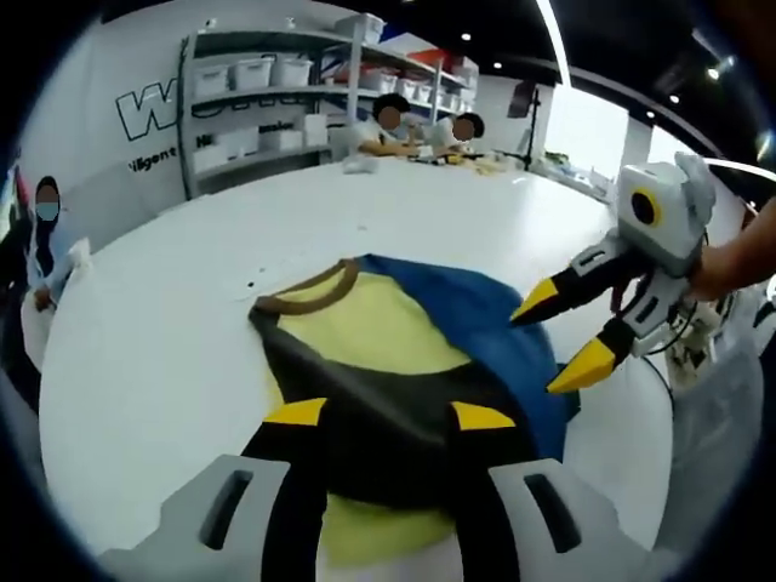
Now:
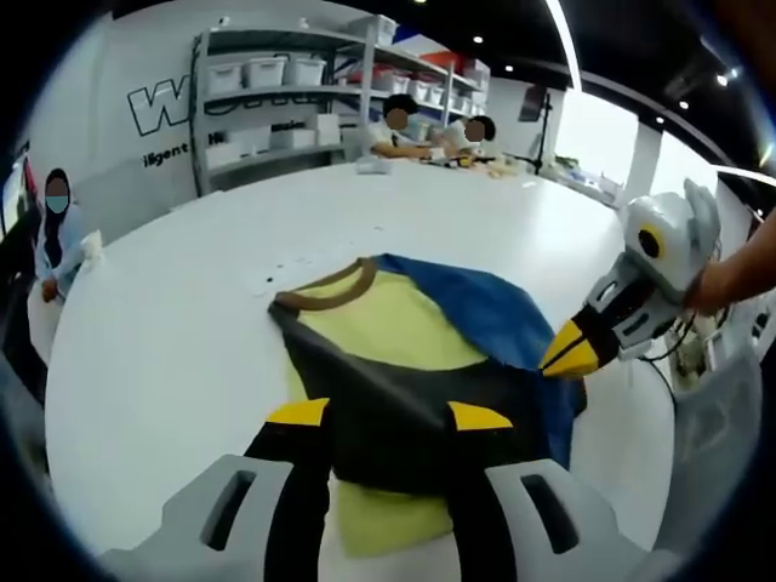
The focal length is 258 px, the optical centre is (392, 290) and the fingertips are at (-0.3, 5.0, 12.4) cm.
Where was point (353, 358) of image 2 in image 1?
[333, 364]
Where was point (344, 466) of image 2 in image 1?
[333, 471]
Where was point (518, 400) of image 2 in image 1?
[507, 402]
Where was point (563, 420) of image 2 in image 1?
[555, 422]
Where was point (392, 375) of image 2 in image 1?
[373, 380]
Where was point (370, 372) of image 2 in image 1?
[351, 378]
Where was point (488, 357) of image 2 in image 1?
[472, 358]
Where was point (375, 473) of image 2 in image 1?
[361, 481]
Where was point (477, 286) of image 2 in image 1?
[462, 285]
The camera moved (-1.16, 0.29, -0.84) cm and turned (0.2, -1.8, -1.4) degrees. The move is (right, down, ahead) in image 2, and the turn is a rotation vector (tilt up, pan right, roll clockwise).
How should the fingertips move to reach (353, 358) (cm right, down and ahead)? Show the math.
In image 1: (333, 364)
Lens distortion: too large to triangulate
Estimated depth ≈ 22.2 cm
Right of the camera ≈ -3.5 cm
Down from the camera ≈ 6.0 cm
From the fingertips = (right, down, depth) − fingertips = (-3.5, 6.0, 22.2) − (-0.3, 5.0, 12.4) = (-3.2, 1.0, 9.8) cm
If I closed now, would that point be between the fingertips? no
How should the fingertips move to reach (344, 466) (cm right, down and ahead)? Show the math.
In image 1: (333, 471)
Lens distortion: too large to triangulate
Estimated depth ≈ 14.3 cm
Right of the camera ≈ -3.2 cm
Down from the camera ≈ 11.9 cm
From the fingertips = (right, down, depth) − fingertips = (-3.2, 11.9, 14.3) − (-0.3, 5.0, 12.4) = (-2.9, 6.9, 1.9) cm
If I closed now, would that point be between the fingertips? no
